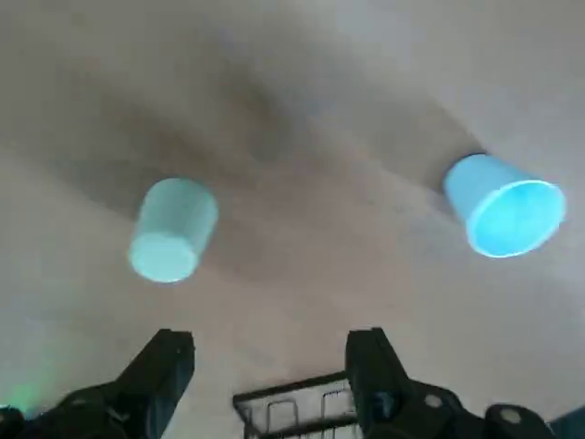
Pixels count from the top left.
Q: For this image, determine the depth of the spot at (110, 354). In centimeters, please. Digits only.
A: 48.7
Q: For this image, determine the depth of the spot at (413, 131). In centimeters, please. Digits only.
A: 33.9
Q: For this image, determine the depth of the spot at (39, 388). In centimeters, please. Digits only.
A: 51.9
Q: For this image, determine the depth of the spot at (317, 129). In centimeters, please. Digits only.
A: 33.6
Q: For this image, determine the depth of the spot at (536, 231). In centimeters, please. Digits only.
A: 30.9
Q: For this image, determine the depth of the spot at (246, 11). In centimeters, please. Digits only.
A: 28.5
